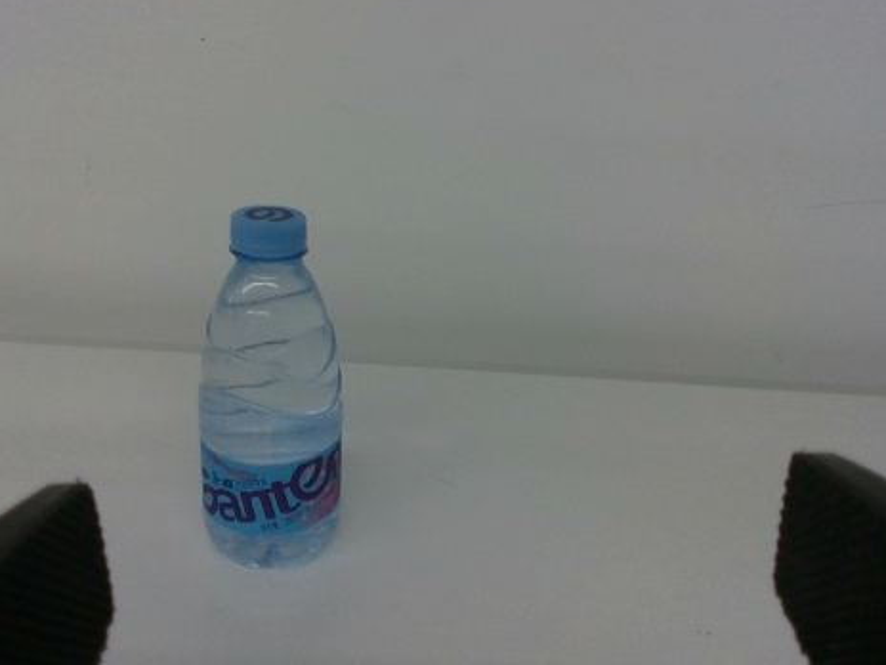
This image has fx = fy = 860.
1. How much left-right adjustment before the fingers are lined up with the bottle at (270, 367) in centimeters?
6.7 centimetres left
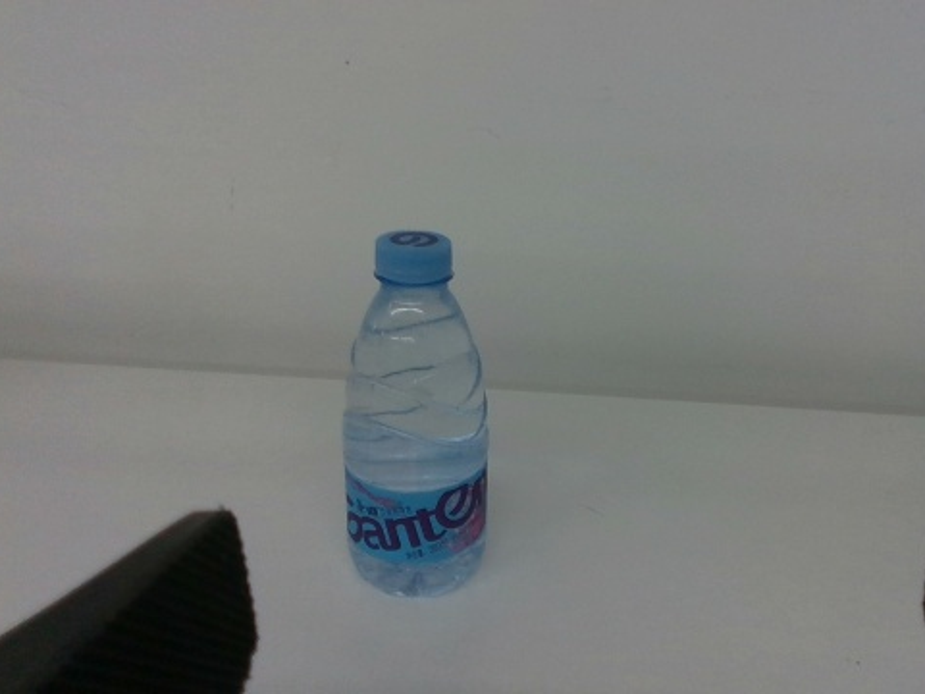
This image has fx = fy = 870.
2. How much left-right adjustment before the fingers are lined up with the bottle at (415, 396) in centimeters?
6.7 centimetres left
